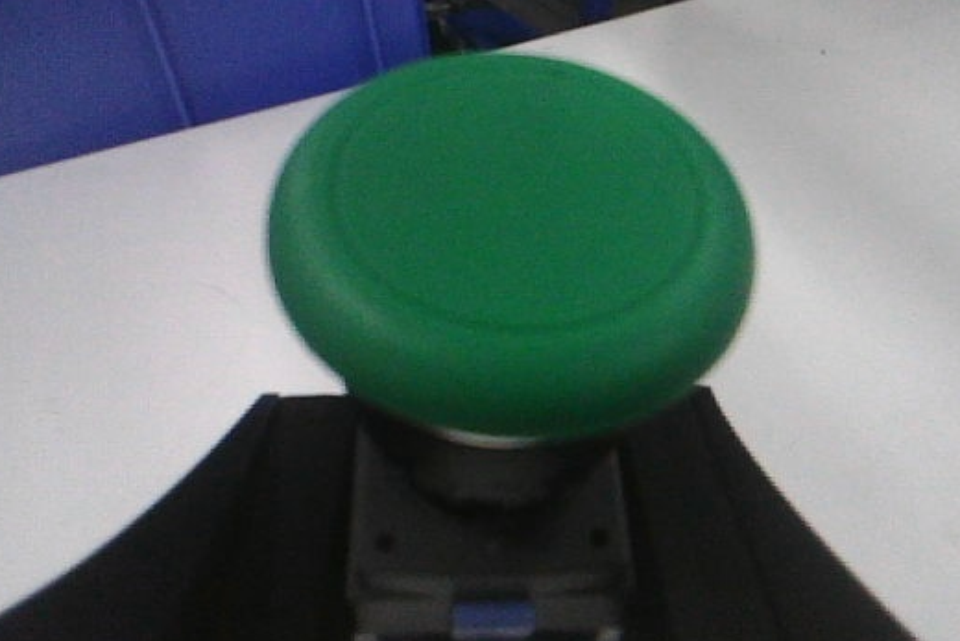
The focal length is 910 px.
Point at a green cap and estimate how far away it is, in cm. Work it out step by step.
Location: (508, 242)
Edges: (268, 248), (754, 248)
Size in pixels = 754 − 268 = 486 px
Physical size ≈ 4.1 cm
Distance = focal length × physical size ÷ size in pixels = 910 × 4.1 ÷ 486 = 7.7 cm
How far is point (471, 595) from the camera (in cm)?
8.9
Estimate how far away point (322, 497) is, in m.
0.09
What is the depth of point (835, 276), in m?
0.36
